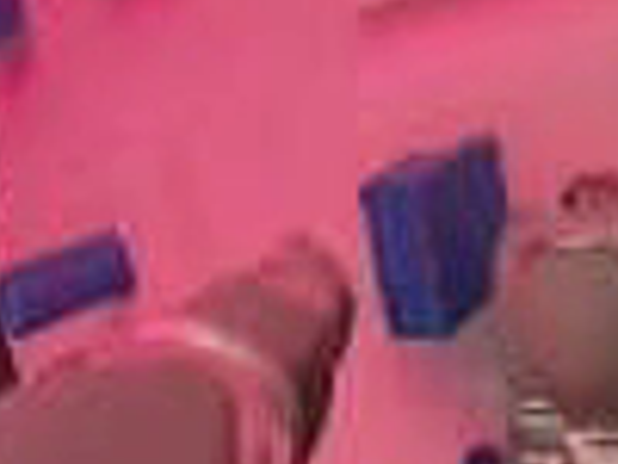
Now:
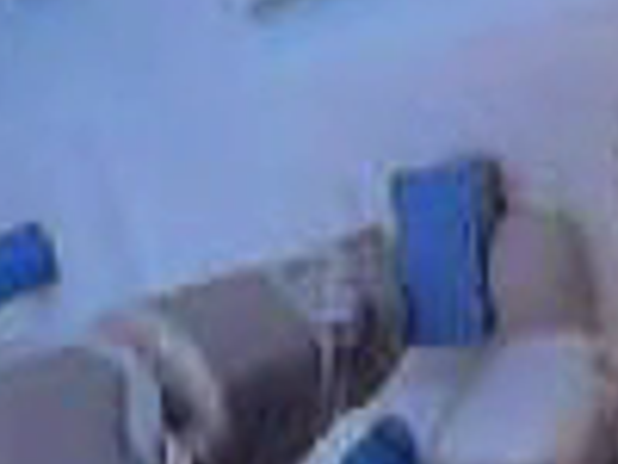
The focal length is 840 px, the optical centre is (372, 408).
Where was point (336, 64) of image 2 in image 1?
[459, 76]
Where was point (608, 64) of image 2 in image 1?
out of view
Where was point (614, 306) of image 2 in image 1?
out of view
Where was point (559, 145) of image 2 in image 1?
out of view
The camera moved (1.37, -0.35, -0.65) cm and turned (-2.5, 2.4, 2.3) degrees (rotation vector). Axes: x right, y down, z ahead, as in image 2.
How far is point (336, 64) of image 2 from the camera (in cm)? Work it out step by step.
In image 1: (459, 76)
Lens distortion: too large to triangulate
Depth ≈ 14.7 cm
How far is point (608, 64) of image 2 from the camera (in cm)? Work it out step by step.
In image 1: out of view, so can't triangulate
Depth ≈ 11.4 cm
